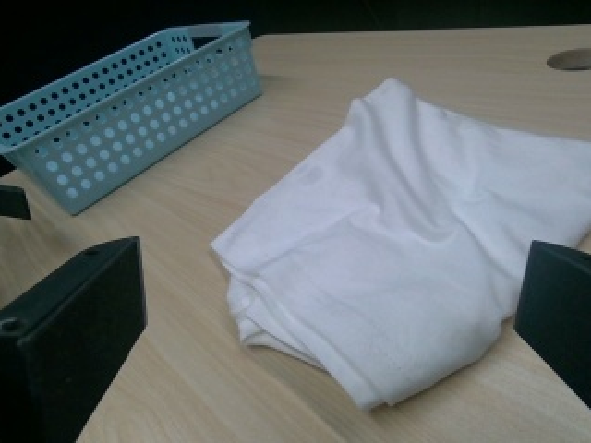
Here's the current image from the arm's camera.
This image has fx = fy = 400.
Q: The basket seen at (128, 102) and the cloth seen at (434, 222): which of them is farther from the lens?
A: basket
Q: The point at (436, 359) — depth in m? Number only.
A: 0.167
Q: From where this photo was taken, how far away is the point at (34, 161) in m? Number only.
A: 0.349
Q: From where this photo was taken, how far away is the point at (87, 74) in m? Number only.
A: 0.536
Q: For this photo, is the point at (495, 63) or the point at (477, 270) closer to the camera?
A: point at (477, 270)
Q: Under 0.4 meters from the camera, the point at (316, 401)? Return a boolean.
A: true
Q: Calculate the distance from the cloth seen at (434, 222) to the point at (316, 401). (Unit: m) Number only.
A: 0.114
